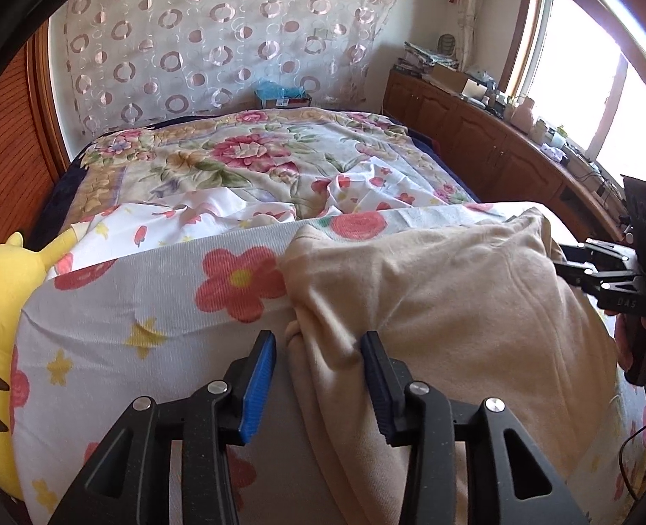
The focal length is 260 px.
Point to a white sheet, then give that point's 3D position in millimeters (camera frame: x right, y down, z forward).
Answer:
(126, 313), at (-112, 28, 117)

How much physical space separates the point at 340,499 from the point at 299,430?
0.04 m

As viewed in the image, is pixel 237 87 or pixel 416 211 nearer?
pixel 416 211

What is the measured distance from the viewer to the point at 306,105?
1411 mm

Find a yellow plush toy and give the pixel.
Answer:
(4, 330)

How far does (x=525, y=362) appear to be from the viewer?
0.359ft

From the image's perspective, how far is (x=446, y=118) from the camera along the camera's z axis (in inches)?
51.40

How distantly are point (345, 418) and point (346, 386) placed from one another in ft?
0.05

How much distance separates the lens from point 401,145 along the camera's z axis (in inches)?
37.98

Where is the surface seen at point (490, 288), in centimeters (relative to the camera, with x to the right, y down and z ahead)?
(10.6, 1.5, 14.0)

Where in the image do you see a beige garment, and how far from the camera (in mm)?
(444,296), 137 mm

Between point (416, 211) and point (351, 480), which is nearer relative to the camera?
point (351, 480)

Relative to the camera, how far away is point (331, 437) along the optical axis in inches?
3.55

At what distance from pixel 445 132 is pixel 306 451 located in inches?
68.05

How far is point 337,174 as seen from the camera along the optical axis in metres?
0.71

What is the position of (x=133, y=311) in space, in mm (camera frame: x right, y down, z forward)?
(-108, 27, 118)

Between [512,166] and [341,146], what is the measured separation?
915mm

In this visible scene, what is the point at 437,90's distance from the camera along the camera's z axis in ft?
4.23

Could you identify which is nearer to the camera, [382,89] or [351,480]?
[351,480]

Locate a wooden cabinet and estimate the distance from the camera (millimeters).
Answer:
(486, 135), 1094 millimeters

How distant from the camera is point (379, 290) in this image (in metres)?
0.13

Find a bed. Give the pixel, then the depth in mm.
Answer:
[283, 169], 690 mm
